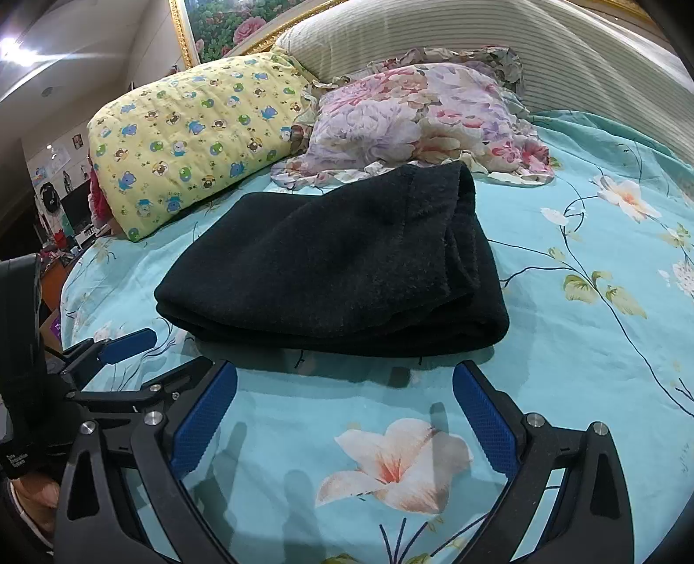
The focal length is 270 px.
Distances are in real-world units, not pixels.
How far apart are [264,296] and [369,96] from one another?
1.400ft

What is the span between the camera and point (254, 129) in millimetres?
444

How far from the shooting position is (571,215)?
21.4 cm

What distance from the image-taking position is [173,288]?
0.170 metres

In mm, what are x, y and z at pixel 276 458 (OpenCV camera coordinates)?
(-38, 95, 120)

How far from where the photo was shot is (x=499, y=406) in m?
0.074

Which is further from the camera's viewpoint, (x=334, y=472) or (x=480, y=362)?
(x=480, y=362)

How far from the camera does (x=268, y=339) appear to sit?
6.32 inches

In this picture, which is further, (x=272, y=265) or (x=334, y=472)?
(x=272, y=265)

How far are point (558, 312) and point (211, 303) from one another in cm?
23.4

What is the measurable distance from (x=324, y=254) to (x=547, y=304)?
6.16 inches

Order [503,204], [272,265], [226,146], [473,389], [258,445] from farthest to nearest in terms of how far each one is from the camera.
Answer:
[226,146] → [503,204] → [272,265] → [258,445] → [473,389]

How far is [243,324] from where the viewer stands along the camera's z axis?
5.99 inches

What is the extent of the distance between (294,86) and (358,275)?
57.5 centimetres

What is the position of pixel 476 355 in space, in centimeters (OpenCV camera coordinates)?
(7.7, 4.3, 14.4)

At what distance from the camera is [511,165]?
0.992 feet

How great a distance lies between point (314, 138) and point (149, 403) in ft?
1.565

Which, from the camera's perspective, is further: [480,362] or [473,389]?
[480,362]

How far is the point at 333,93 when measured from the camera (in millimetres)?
455

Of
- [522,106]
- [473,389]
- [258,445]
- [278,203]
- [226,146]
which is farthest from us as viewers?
[226,146]

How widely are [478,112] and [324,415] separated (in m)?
0.420

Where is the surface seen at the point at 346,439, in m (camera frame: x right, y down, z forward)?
(0.000, 0.082, 0.124)

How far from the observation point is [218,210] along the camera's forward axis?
1.424 ft
